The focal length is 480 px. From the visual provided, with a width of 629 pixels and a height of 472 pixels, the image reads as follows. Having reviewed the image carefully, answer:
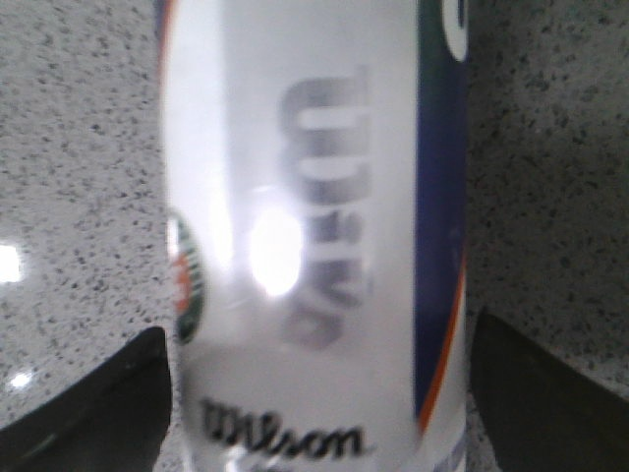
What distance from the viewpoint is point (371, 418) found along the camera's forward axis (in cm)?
8.0

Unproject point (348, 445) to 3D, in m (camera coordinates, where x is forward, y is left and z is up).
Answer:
(0.079, -0.005, -0.036)

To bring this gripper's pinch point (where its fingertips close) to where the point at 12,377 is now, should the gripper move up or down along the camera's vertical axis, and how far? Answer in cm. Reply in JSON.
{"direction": "down", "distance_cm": 2.5}

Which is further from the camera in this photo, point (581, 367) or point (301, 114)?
point (581, 367)

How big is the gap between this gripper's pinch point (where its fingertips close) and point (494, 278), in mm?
64

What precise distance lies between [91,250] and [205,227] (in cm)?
11.0

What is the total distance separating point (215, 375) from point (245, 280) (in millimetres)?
18

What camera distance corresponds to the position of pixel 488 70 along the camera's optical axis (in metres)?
0.142

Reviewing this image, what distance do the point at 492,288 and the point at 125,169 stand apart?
0.416 ft

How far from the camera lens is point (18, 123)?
170mm

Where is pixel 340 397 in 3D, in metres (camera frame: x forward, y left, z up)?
(0.078, -0.004, -0.028)

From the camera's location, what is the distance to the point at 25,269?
176 mm

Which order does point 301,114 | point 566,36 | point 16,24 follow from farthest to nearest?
1. point 16,24
2. point 566,36
3. point 301,114

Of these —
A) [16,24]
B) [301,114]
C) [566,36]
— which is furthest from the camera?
[16,24]

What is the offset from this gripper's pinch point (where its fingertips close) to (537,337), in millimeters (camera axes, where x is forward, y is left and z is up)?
(31, -66, -2)

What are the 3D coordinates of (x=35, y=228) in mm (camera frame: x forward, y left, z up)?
(174, 101, -1)

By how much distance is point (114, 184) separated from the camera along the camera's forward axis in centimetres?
16.7

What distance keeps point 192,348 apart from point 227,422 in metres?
0.014

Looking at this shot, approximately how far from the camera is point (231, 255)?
0.256 feet

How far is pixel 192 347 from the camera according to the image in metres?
0.085

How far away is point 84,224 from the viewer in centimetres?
17.1

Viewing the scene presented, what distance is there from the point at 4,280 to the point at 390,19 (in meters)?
0.172

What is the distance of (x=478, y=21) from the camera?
141 mm

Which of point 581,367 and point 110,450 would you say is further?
point 581,367

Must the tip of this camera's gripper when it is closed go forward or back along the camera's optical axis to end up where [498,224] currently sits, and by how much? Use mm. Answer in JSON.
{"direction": "forward", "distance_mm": 30}

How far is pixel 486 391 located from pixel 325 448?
0.145 ft
